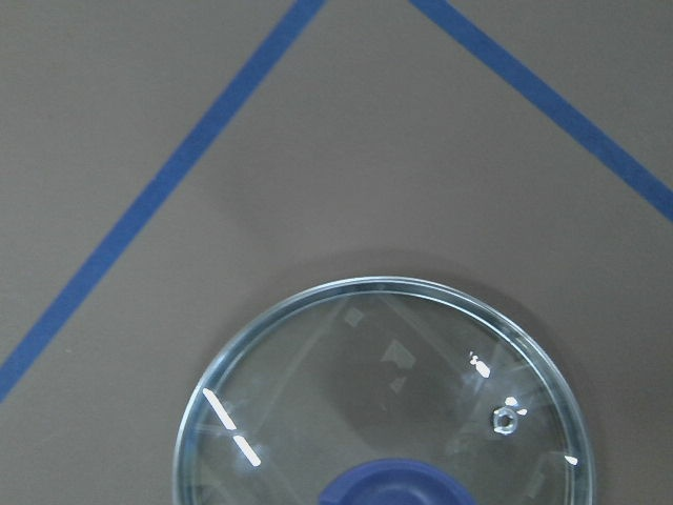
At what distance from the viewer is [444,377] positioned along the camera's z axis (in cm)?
21.0

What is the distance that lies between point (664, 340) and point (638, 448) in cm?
4.8

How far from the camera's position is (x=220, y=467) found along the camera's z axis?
21.1cm

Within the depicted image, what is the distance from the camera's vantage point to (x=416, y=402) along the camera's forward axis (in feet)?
0.692

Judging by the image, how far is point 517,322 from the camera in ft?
0.682

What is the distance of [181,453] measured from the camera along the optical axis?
0.209 metres

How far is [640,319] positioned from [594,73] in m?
0.106

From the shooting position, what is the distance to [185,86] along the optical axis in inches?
7.97

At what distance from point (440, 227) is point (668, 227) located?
0.096m

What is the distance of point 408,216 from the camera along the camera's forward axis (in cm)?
20.5

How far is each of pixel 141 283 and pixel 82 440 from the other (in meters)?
0.072

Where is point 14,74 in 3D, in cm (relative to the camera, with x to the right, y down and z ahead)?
(-13.4, -7.5, 20.2)

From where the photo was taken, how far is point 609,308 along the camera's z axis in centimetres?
20.7

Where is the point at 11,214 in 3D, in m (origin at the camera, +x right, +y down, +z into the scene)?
(-0.137, -0.017, 0.205)

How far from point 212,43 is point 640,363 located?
0.225 metres

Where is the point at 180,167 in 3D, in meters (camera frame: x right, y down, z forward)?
(-0.065, -0.036, 0.204)

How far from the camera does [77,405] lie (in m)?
0.208

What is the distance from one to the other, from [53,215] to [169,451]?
11.2 centimetres
